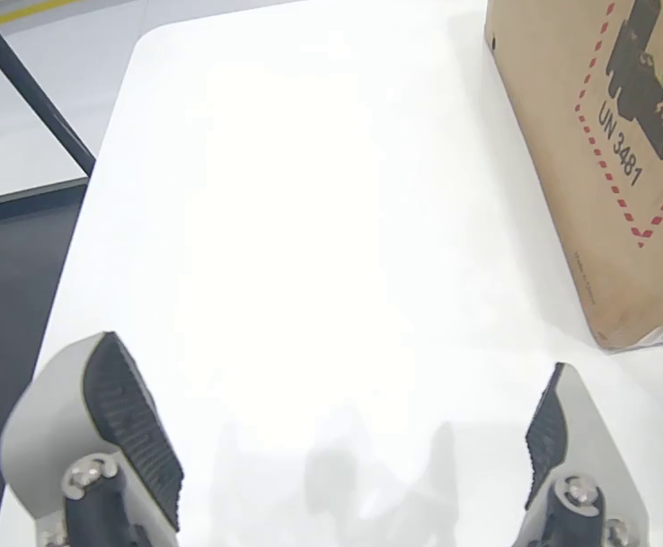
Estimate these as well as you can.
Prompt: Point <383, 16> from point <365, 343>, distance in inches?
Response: 13.2 inches

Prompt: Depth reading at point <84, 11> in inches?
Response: 76.3 inches

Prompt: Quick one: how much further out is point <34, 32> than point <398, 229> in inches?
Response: 63.7 inches

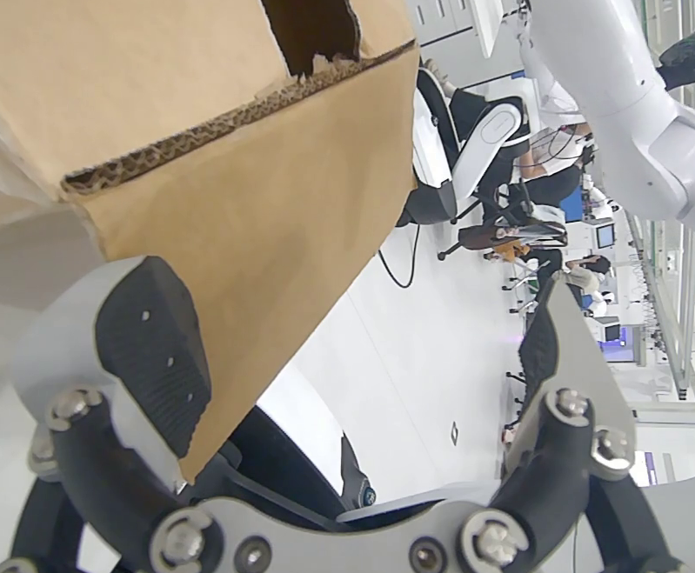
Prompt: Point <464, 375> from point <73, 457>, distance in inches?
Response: 129.9 inches

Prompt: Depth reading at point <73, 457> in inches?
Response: 2.8 inches

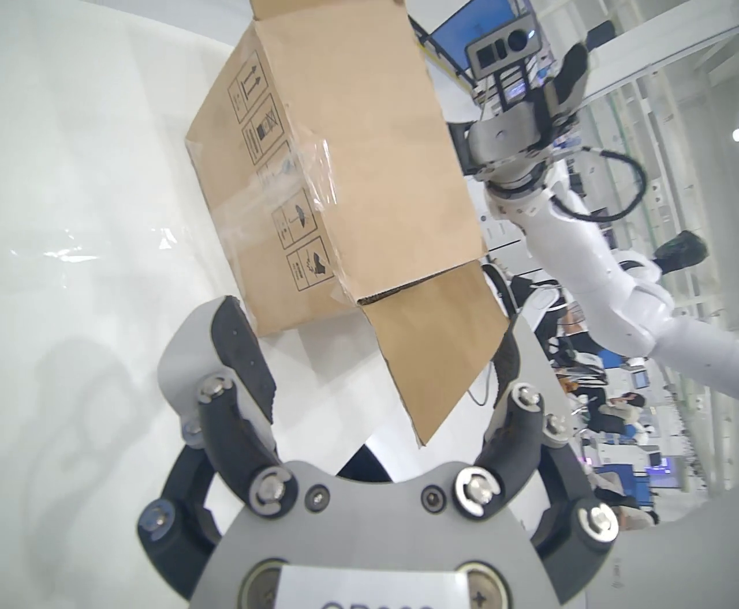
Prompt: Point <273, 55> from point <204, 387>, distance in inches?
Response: 9.5 inches

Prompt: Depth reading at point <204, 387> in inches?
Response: 2.9 inches

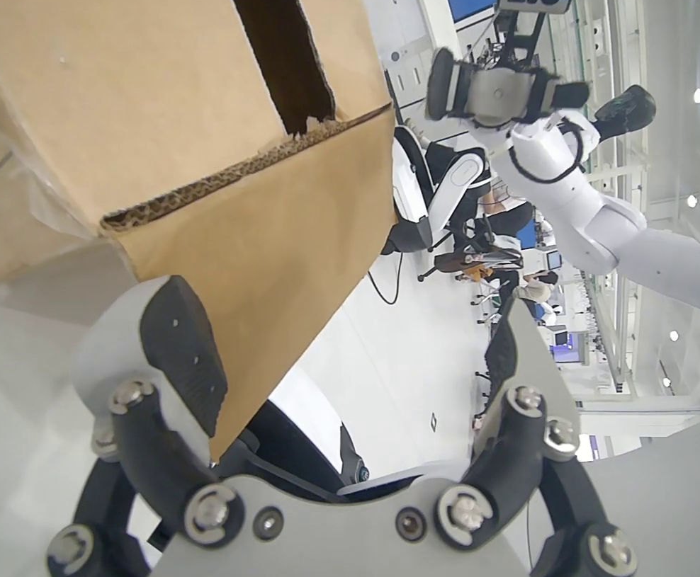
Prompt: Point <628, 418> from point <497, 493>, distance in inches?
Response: 292.5 inches

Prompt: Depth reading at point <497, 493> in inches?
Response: 2.6 inches

